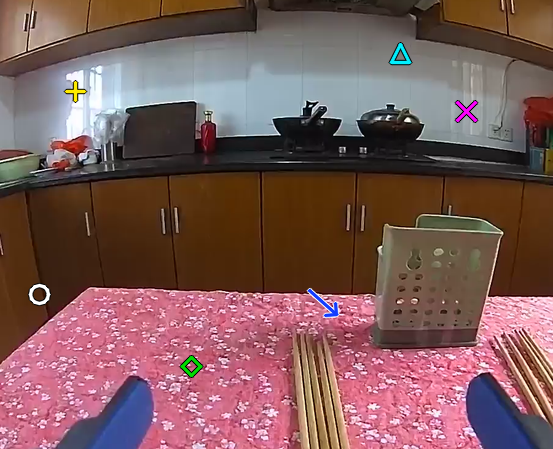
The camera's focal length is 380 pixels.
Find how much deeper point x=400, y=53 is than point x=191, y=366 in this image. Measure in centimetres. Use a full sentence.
Subtracting the depth of point x=191, y=366 from that of point x=400, y=53 gives 155 centimetres.

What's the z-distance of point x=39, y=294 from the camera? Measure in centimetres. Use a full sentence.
The estimated depth of point x=39, y=294 from the camera is 166 centimetres.

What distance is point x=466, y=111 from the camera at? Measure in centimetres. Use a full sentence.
Measured from the camera, point x=466, y=111 is 198 centimetres away.

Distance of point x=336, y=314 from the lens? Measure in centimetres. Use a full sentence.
From the viewpoint of this photo, point x=336, y=314 is 50 centimetres away.

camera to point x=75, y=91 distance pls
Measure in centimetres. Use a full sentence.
Point x=75, y=91 is at a depth of 205 centimetres.

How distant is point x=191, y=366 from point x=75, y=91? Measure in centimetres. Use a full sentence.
The direct distance between point x=75, y=91 and point x=191, y=366 works out to 228 centimetres.

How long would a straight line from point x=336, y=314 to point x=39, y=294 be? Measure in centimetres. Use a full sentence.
The estimated distance from point x=39, y=294 to point x=336, y=314 is 177 centimetres.

